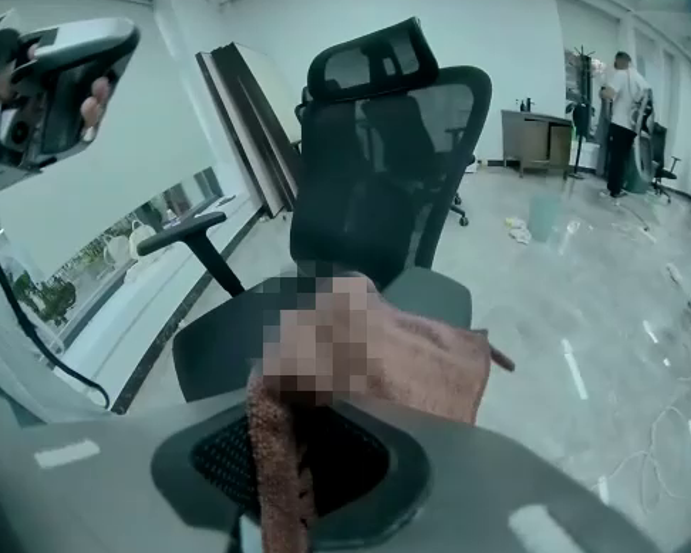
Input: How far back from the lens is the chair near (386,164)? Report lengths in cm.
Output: 46.6 centimeters
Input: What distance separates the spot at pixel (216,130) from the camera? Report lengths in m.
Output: 1.598 meters
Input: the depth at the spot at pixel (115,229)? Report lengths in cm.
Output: 109.2 centimeters
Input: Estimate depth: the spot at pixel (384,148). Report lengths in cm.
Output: 46.0 centimeters
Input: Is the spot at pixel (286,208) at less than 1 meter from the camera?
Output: no
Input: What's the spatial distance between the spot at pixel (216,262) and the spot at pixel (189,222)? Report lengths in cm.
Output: 13.5 centimeters
